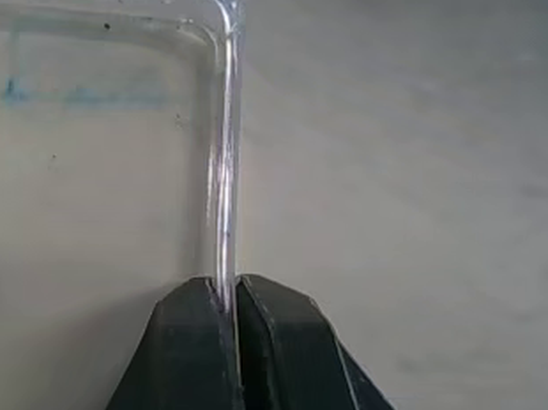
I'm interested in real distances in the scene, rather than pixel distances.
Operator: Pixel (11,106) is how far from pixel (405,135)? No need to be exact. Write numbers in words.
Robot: Seven centimetres
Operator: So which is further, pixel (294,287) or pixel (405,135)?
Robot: Pixel (405,135)
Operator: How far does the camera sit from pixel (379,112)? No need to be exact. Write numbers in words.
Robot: Thirteen centimetres
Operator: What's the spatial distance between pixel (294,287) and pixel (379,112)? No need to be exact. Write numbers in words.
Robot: Four centimetres
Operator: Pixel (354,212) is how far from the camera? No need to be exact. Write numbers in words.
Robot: Twelve centimetres
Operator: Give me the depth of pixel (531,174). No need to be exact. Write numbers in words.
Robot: Thirteen centimetres
